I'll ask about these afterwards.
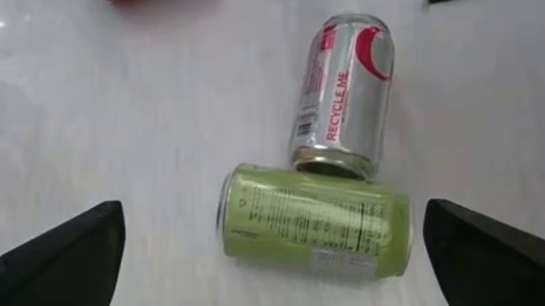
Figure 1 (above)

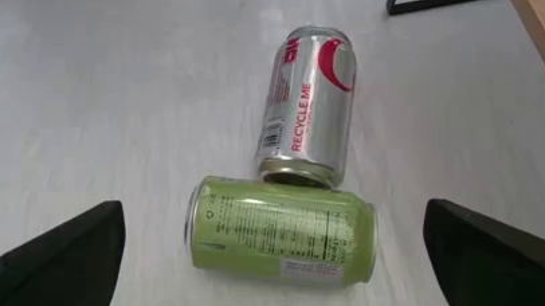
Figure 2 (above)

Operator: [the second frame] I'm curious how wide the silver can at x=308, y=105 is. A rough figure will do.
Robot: 61 mm
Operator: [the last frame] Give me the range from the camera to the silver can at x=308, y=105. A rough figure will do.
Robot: 305 mm
